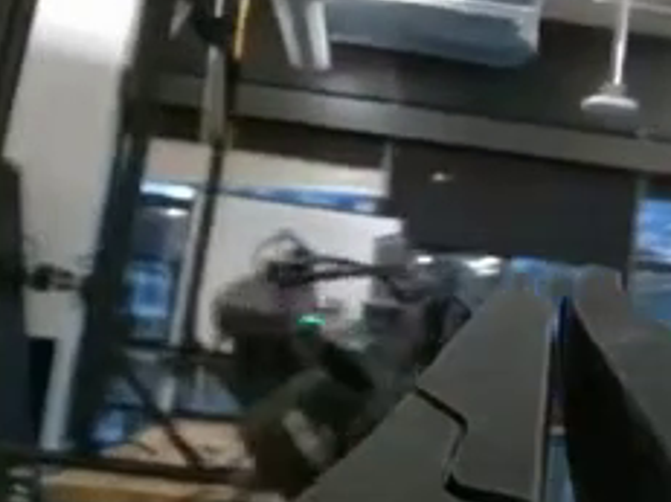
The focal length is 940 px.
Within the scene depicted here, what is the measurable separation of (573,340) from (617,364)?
1.2 centimetres

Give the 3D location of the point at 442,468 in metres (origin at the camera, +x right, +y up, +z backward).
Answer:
(0.007, -0.014, -0.064)

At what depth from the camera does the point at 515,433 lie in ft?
0.23

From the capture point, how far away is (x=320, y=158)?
5087mm

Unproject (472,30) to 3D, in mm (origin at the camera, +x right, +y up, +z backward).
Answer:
(705, 1138, -4776)

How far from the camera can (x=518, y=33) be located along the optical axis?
15.484ft

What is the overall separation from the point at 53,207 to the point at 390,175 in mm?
1656

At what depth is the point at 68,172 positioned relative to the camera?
14.595 ft

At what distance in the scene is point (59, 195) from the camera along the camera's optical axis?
174.89 inches

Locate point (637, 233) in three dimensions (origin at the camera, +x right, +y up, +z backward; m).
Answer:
(1.602, 0.089, -4.875)

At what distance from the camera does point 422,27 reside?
481.4 cm

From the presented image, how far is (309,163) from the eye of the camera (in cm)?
509.1

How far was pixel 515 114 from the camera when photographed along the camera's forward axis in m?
4.99

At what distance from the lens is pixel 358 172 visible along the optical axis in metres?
5.06
